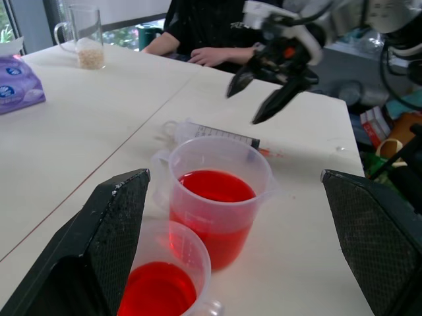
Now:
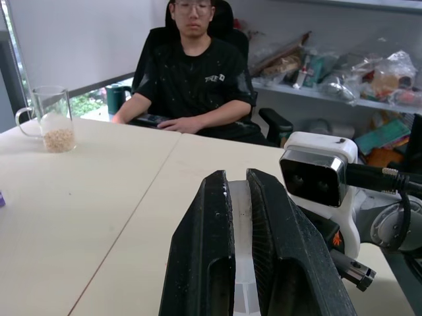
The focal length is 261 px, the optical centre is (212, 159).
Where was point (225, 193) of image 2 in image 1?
on the gripper
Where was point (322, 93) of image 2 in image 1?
[358, 49]
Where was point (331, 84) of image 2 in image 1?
[370, 40]
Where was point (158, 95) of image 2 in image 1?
[186, 37]
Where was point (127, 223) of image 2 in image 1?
[142, 123]
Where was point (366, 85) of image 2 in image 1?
hidden
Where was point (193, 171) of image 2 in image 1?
[206, 95]
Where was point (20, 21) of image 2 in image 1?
out of view
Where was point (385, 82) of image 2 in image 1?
out of view
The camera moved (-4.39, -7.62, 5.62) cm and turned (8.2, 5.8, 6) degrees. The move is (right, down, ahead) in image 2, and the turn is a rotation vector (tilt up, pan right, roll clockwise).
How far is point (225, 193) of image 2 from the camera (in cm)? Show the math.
Same point in image 1: it moves with the camera, so can't triangulate
Depth ≈ 7.9 cm
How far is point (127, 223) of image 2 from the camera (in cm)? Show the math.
Same point in image 1: (142, 123)
Lens distortion: small
Without the rotation = (142, 123) rotated by (-8.2, -5.8, -6) degrees = (112, 169)
Disparity in y = 169 - 223 = -54 px
Pixels from centre = 169 - 159 = 10 px
Depth = (focal length * move down - pixels from centre * move ahead) / disparity = (261 * (-7.62) - 10 * 5.62) / (-54) = (-1988.82 - 56.2) / (-54) = -2045.02 / (-54) = 37.9 cm
